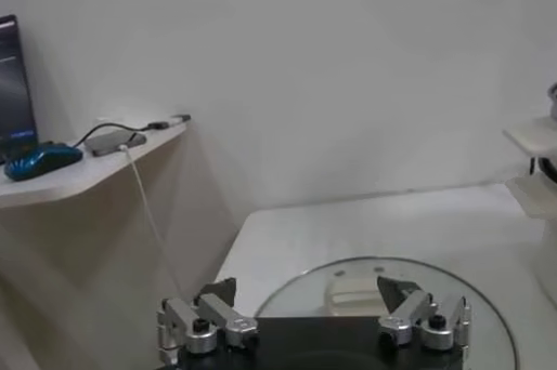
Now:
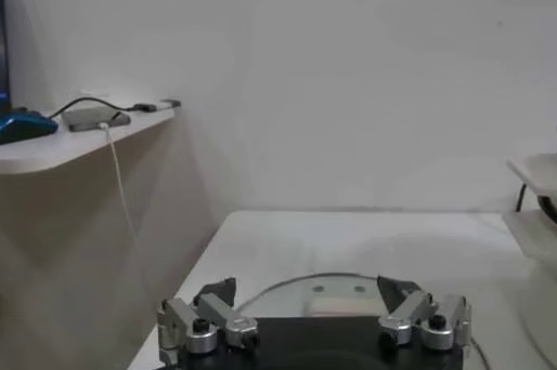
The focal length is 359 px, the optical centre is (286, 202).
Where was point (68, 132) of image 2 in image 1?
[93, 157]
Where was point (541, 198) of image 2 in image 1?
[541, 161]
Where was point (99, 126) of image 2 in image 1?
[119, 148]
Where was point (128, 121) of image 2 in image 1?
[144, 140]
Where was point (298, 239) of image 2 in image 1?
[317, 230]
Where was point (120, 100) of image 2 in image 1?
[134, 120]
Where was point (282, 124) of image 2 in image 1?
[288, 123]
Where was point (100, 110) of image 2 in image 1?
[118, 134]
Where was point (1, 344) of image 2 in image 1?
[56, 362]
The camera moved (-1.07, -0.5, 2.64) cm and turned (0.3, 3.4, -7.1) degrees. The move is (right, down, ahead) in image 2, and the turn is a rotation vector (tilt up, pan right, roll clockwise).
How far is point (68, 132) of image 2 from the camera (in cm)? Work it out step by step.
Same point in image 1: (93, 157)
Lens distortion: small
Without the rotation = (93, 157) rotated by (-0.3, -3.4, 7.1) degrees = (72, 132)
Shift in x = 72 − 68 = 4 px, too small to triangulate
Depth ≈ 49.5 cm
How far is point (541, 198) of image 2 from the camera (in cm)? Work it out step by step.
Same point in image 1: (541, 161)
Lens distortion: small
Without the rotation = (541, 161) rotated by (-0.3, -3.4, 7.1) degrees = (513, 194)
Shift in x = 513 − 541 = -28 px
Pixels from centre = 513 − 286 = 227 px
Depth = (focal length × move right − pixels from centre × move ahead) / shift = (359 × (-1.07) − 227 × 2.64) / (-28) = (-384.13 − 599.28) / (-28) = -983.41 / (-28) = 35.1 cm
